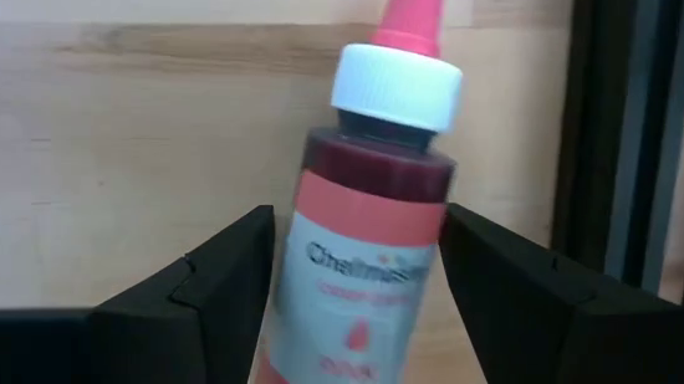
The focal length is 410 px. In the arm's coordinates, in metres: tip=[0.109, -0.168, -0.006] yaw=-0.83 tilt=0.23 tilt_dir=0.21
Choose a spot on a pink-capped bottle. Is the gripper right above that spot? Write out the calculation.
Pink-capped bottle: pixel (369, 235)
Going straight down, the gripper lands at: (367, 225)
Gap right in the picture: about -0.004 m
Gap up in the picture: about 0.005 m (as if seen from straight overhead; perspective puts the point's pixel below the landing spot)
Picture right, in the arm's axes = (cos(yaw), sin(yaw)) = (cos(-0.83), sin(-0.83)) = (0.675, -0.738)
Picture up, in the arm's axes = (-sin(yaw), cos(yaw)) = (0.738, 0.675)
Move = gap right * picture right + gap up * picture up = -0.004 * (0.675, -0.738) + 0.005 * (0.738, 0.675) = (0.001, 0.006) m
Target = tip + move = (0.109, -0.168) + (0.001, 0.006) = (0.110, -0.162) m
Distance to move = sqrt(0.001^2 + 0.006^2) = 0.006 m
Lined up (within 0.02 m)? 0.006 < 0.02, so yes
